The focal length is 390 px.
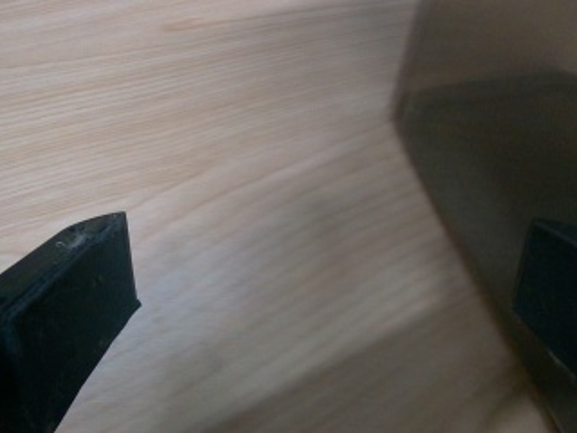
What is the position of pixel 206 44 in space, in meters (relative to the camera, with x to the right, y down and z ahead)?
(-0.041, -0.087, 0.196)

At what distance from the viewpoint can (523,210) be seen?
0.162m

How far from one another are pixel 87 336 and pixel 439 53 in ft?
0.689

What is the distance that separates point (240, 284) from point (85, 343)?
0.068 metres

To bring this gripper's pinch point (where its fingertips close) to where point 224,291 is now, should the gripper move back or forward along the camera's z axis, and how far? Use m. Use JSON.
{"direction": "forward", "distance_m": 0.021}

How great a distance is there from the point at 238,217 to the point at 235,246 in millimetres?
12

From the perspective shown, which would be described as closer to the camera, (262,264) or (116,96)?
(262,264)

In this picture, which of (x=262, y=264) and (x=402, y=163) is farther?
(x=402, y=163)

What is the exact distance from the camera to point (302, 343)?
12.8 cm

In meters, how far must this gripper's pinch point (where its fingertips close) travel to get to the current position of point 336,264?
0.033

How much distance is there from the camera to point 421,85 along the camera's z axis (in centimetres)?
19.3

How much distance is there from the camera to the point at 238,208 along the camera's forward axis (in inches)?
5.91

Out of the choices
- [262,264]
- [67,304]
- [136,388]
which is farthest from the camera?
[262,264]

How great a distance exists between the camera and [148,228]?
0.142 meters

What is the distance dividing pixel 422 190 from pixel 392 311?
5.4 cm

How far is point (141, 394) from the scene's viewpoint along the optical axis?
0.380 ft

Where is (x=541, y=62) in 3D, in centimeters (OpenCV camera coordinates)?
(13.7, -8.3, 21.0)

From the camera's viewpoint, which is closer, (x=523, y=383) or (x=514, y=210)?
(x=523, y=383)

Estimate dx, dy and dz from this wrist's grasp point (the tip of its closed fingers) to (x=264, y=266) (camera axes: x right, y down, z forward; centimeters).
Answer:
(-1.8, 1.1, 2.7)

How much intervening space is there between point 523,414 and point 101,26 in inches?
9.59

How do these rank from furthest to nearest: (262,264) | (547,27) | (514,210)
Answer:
(547,27) > (514,210) > (262,264)

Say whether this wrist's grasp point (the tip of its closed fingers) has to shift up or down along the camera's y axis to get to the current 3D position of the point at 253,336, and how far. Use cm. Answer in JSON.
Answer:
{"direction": "down", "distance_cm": 3.3}

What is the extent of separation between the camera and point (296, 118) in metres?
0.175

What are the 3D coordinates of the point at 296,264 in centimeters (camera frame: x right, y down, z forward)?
(0.3, 1.7, 14.1)

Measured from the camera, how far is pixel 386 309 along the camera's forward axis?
13.6 centimetres

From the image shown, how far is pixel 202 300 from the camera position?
0.131 meters

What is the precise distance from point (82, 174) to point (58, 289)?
102 mm
